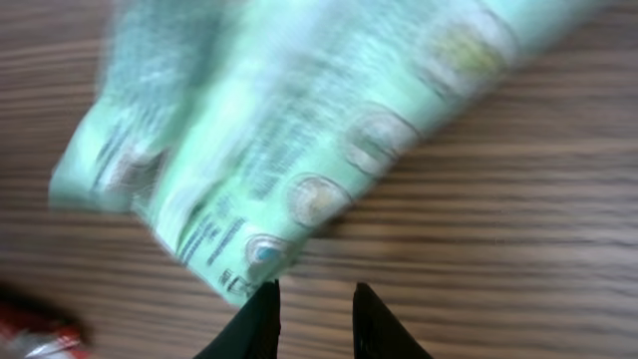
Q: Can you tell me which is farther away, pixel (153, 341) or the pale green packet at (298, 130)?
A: pixel (153, 341)
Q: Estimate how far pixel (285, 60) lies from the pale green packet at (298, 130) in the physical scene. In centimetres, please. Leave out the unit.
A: 1.8
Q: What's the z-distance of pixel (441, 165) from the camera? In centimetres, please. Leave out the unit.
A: 8.8
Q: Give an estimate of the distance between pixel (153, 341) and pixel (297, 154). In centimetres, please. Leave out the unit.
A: 14.5
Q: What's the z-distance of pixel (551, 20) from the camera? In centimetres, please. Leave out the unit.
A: 6.9
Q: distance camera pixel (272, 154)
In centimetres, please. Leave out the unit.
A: 9.1
